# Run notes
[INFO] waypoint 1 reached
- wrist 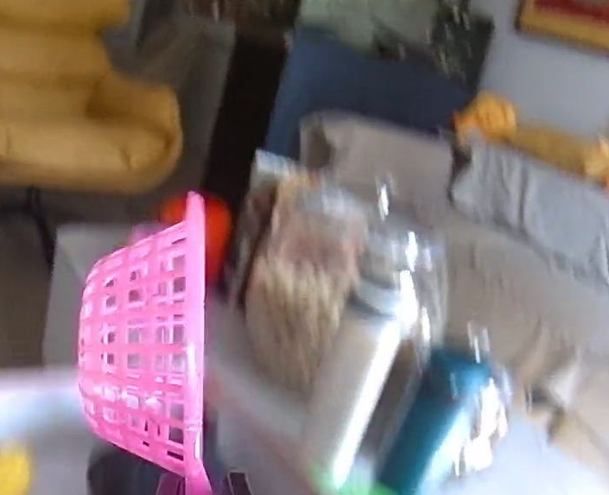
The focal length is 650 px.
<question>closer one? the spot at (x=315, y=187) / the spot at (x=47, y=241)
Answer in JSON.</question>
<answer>{"value": "spot at (x=315, y=187)"}</answer>
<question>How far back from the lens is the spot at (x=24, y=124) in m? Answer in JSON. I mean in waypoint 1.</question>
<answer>{"value_m": 1.69}</answer>
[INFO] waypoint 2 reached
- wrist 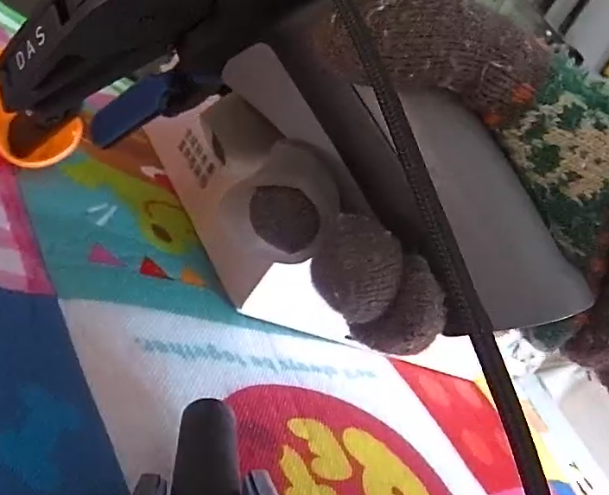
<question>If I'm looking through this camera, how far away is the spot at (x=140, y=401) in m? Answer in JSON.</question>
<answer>{"value_m": 0.19}</answer>
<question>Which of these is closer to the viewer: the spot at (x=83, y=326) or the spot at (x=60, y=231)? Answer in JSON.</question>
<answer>{"value": "spot at (x=83, y=326)"}</answer>
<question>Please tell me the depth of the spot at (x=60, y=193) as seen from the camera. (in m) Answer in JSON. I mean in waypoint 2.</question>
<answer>{"value_m": 0.27}</answer>
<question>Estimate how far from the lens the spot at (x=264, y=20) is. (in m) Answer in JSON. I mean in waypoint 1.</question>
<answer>{"value_m": 2.44}</answer>
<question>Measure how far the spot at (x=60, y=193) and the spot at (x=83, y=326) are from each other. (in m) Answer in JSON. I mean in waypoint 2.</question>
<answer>{"value_m": 0.09}</answer>
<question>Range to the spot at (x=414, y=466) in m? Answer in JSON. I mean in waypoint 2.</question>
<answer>{"value_m": 0.27}</answer>
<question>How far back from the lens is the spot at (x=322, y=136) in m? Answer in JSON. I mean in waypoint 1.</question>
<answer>{"value_m": 2.22}</answer>
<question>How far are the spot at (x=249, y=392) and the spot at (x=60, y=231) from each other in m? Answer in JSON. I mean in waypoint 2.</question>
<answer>{"value_m": 0.10}</answer>
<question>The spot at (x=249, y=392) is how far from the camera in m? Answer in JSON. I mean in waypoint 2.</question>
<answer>{"value_m": 0.24}</answer>
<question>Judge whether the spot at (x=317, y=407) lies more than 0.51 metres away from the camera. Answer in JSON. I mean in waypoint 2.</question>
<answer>{"value": false}</answer>
